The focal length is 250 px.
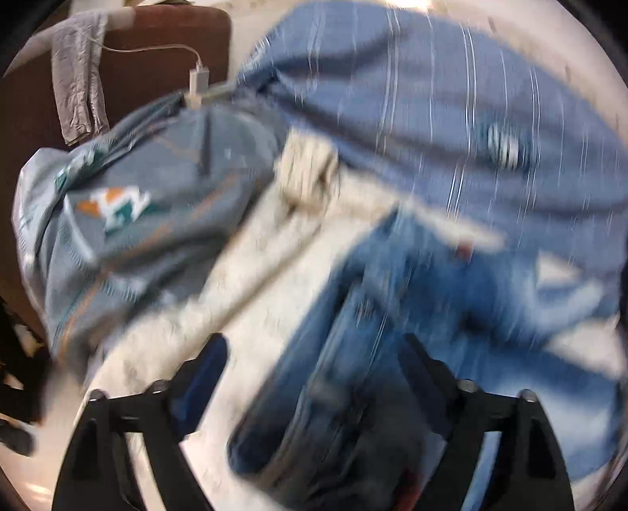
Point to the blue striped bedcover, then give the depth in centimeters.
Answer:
(432, 95), 33.4 centimeters

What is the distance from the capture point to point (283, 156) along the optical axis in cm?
32.2

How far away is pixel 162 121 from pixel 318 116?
25.6cm

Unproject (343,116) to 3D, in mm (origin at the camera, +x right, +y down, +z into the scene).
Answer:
(48, -230, 357)

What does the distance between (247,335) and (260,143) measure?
278 mm

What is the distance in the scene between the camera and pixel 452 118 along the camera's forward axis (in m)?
0.334

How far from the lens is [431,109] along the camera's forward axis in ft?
1.122

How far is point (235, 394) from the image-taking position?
17.2 cm

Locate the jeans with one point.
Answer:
[392,315]

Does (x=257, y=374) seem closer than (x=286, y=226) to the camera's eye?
Yes

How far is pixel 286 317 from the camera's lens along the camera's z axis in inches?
8.56

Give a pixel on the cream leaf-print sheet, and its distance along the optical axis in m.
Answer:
(248, 275), 0.241 m

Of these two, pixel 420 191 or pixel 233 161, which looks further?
pixel 420 191

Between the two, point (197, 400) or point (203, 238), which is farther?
point (203, 238)

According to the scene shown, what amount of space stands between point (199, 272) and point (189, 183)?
96mm

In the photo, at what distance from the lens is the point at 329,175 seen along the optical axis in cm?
31.6

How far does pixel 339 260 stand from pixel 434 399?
8.51 inches

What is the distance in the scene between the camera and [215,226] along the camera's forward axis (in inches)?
8.28

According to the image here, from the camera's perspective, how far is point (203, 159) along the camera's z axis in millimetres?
255

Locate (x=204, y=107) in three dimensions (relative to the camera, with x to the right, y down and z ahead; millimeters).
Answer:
(-189, -263, 342)
